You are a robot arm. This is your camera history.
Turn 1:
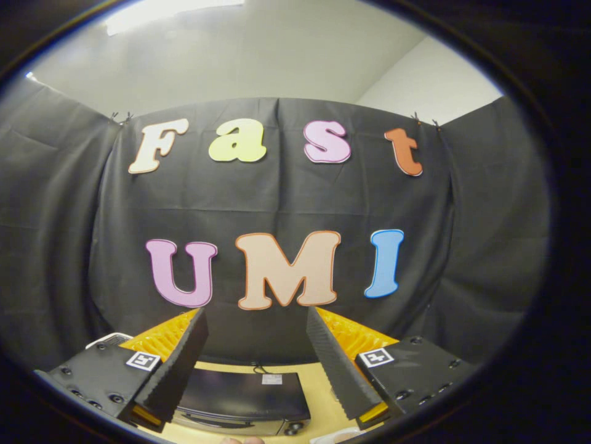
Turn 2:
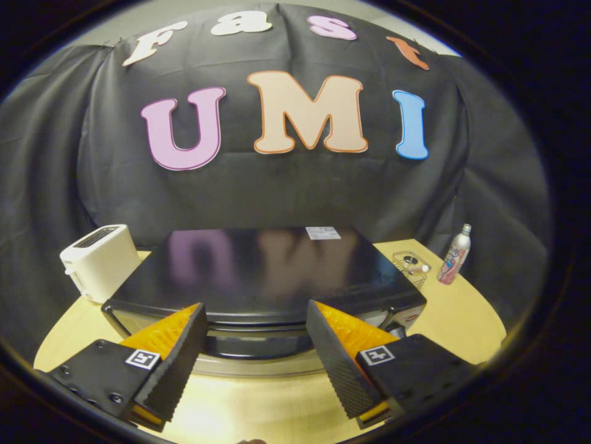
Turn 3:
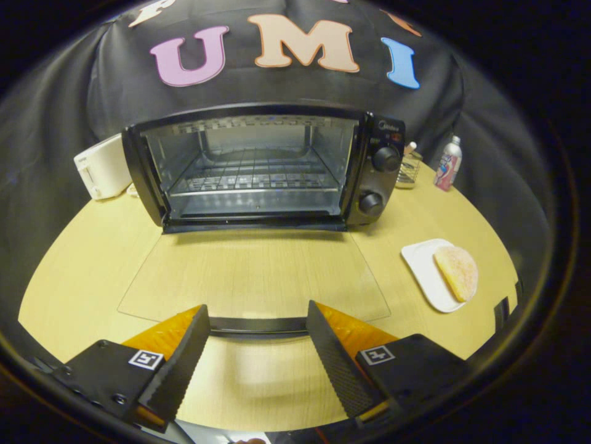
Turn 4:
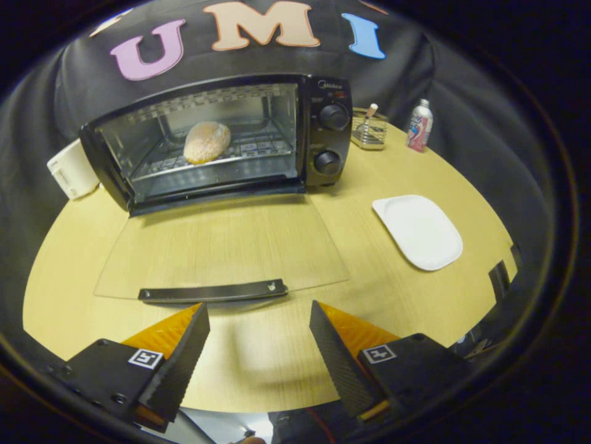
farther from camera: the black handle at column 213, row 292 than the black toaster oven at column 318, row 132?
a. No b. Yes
a
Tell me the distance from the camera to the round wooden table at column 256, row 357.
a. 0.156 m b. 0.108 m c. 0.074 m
a
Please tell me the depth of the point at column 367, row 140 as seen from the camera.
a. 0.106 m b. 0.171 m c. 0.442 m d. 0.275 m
c
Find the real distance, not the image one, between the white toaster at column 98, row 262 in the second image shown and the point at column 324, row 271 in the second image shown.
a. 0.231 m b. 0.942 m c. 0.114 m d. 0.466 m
d
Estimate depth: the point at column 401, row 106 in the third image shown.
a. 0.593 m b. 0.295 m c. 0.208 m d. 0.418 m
a
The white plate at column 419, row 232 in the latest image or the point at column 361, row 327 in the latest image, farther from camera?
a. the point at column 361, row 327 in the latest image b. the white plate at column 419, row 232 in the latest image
b
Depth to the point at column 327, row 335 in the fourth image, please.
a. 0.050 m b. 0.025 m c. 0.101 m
c
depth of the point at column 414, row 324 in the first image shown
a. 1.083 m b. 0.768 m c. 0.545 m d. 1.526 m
b
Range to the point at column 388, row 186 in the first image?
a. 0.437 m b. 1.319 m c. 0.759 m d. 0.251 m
c
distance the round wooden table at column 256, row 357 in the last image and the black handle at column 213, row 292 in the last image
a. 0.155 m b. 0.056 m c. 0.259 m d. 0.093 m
d
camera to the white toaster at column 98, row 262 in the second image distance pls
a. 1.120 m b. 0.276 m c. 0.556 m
b
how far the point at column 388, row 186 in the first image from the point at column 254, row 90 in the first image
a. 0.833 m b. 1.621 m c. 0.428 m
b
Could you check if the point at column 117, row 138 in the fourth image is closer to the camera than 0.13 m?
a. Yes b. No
b
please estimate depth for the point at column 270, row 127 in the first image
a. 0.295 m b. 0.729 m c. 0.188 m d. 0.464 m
b
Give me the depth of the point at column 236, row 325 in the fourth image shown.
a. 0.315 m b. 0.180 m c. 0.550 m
b
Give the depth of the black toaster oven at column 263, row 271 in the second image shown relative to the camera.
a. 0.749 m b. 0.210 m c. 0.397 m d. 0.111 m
b
